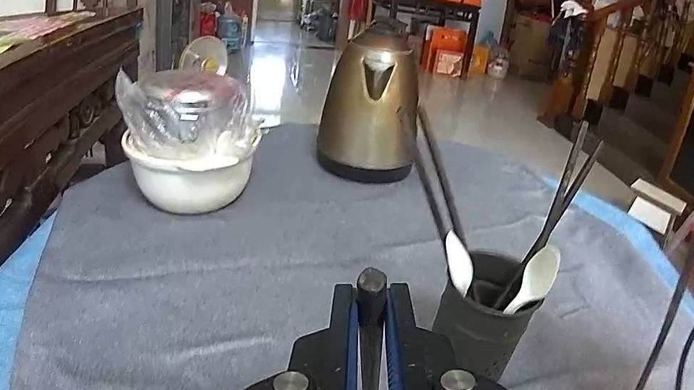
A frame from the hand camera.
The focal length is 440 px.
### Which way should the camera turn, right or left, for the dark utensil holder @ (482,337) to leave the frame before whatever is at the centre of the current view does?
Left.

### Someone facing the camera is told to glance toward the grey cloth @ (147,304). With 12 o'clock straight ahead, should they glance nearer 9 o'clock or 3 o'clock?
3 o'clock.

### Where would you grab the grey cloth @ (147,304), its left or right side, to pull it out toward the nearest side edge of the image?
Left.

